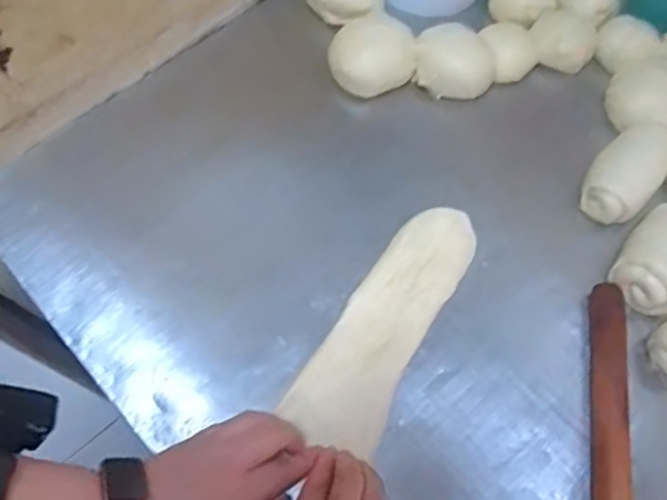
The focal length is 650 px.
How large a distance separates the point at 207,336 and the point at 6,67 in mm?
255

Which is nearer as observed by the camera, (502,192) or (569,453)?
(569,453)

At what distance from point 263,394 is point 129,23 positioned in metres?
0.329

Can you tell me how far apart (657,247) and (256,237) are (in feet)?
1.059

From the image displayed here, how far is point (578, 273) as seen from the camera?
0.537 m

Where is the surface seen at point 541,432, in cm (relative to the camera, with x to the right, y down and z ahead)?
(15.7, 13.8, 48.3)

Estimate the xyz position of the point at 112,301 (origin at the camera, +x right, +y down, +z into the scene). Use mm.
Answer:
(-174, 41, 530)

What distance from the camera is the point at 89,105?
0.596 meters

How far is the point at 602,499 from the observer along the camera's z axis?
45.0 centimetres

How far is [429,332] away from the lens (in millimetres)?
514

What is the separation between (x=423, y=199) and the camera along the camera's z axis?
55.7cm

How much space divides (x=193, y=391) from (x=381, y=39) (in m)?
0.341

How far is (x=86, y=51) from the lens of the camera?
547 millimetres

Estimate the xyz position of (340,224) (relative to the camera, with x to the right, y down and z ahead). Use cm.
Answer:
(0.6, -2.1, 54.5)

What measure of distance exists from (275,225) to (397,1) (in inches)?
10.48

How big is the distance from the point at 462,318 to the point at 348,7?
318 millimetres

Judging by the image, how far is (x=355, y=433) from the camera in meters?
0.488

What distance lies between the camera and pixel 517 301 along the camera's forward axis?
0.526 meters

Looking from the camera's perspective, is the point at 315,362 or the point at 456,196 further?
the point at 456,196

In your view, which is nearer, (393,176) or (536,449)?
(536,449)

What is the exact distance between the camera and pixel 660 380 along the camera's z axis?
1.625 ft
